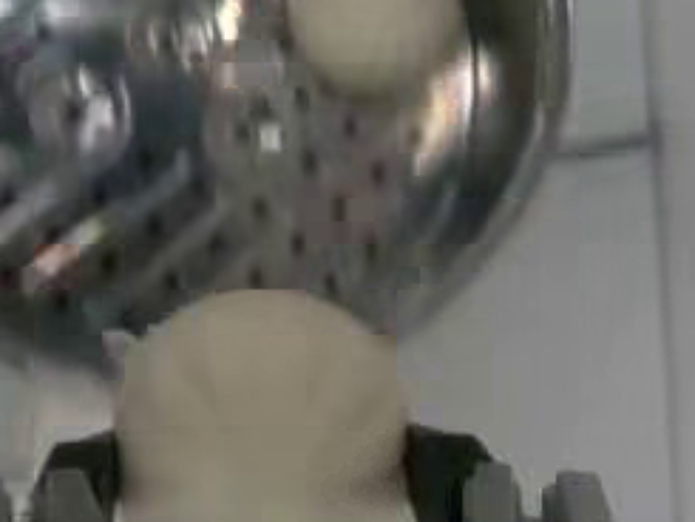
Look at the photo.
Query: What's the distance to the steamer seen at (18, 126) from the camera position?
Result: 36.4 cm or so.
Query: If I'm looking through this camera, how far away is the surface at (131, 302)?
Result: It's about 37.3 cm away.
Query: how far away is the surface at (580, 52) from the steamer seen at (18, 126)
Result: Looks like 38.3 cm.
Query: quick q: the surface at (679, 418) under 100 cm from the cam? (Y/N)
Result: Y
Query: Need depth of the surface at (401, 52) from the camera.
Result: Close to 37.3 cm.
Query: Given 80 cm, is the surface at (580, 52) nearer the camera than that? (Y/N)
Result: Y
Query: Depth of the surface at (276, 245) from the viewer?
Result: Its depth is about 39.6 cm.
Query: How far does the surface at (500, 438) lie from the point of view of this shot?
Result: 56.5 cm from the camera.
